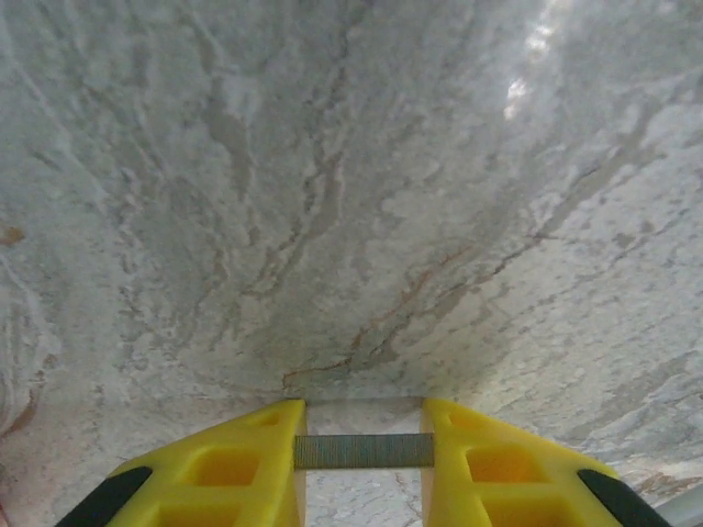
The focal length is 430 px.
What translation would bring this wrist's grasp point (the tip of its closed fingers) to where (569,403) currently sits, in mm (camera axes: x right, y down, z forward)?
(45, -5, 0)

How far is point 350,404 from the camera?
0.09m

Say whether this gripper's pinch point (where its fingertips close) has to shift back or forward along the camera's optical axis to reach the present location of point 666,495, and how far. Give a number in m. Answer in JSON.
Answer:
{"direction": "forward", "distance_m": 0.037}

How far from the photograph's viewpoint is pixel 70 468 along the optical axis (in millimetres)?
112

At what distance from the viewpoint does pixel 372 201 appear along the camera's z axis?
57 millimetres

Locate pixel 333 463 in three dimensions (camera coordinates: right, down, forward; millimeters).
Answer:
(-4, 37, 79)

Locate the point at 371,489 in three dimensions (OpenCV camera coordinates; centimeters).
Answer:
(0.4, 6.5, 12.3)

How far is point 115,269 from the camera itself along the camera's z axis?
0.214ft

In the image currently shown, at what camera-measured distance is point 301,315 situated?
73 millimetres

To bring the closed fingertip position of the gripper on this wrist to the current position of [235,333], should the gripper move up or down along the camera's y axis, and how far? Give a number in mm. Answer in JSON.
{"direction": "up", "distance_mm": 23}

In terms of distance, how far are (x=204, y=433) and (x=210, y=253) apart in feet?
0.11

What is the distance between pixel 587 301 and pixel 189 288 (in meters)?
0.07

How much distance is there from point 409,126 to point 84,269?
0.173 feet

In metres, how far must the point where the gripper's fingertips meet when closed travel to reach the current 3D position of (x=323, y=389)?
0.01

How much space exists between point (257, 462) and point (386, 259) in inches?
1.50

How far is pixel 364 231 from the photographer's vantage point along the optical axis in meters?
0.06

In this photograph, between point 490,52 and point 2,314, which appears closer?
point 490,52

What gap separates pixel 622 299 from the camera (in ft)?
0.23

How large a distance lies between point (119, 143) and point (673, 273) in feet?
0.27

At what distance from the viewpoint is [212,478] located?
72mm

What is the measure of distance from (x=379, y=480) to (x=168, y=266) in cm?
8.8

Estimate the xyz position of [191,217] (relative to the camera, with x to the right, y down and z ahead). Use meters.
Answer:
(-0.023, -0.006, 0.059)

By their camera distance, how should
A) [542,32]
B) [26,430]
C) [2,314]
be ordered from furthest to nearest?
[26,430], [2,314], [542,32]

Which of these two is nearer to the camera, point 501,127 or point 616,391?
point 501,127

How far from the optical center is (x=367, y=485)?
0.400 ft

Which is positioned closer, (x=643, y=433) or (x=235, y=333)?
(x=235, y=333)

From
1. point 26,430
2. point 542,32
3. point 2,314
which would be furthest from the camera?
point 26,430
